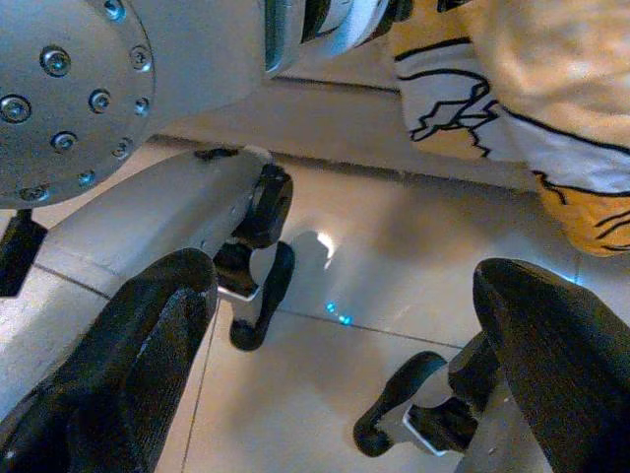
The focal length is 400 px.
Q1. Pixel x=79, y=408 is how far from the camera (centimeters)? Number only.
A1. 5.6

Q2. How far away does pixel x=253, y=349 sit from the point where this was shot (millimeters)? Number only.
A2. 644

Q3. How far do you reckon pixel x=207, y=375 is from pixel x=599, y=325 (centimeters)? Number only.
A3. 66.4

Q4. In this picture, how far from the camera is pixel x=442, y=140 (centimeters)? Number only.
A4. 41.7

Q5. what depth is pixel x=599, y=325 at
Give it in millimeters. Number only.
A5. 66

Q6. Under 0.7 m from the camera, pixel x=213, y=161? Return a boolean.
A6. true

